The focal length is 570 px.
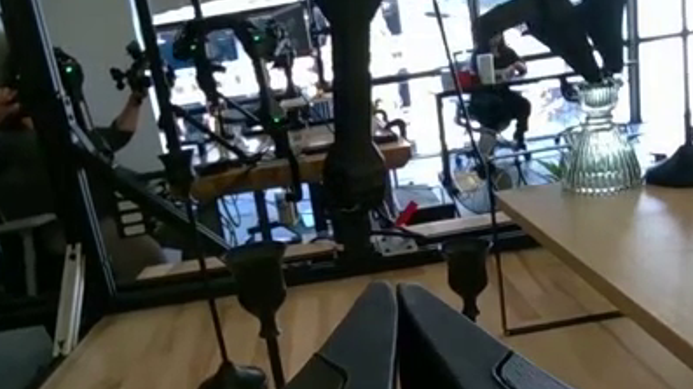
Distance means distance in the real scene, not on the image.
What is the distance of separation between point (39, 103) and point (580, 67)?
638 millimetres

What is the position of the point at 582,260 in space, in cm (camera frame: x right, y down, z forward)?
(14.4, 4.1, 34.4)

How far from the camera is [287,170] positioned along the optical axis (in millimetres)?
1803

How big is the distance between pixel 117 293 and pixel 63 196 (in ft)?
0.502

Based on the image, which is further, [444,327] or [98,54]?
[98,54]

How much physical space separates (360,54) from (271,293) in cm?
47.7

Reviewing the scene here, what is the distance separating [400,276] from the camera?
0.750 m

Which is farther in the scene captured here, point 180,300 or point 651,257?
point 180,300

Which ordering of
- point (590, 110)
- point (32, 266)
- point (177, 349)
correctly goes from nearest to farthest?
point (590, 110) → point (177, 349) → point (32, 266)

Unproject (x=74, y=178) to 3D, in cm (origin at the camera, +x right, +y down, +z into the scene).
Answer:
(-35.6, -2.0, 74.3)

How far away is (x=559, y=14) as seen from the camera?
46.2 centimetres

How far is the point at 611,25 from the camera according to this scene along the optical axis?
469mm

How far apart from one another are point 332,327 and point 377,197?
20.2 centimetres

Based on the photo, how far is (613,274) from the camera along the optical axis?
317 millimetres

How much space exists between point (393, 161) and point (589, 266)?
147.9cm

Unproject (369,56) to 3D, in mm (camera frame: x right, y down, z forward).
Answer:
(28, -169, 704)

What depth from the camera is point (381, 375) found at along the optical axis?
0.068 meters

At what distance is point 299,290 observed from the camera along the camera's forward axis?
2.493 ft

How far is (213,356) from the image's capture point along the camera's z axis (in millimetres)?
610

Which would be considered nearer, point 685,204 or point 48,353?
point 685,204

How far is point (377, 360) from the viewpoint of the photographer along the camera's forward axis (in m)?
0.072

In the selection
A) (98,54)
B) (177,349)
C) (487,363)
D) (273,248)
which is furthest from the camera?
(98,54)
